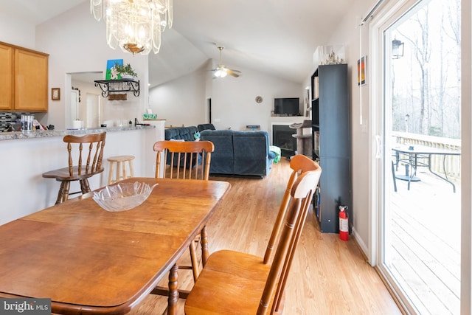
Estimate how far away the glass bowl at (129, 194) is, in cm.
129.1
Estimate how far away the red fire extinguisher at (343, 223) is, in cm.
248.4
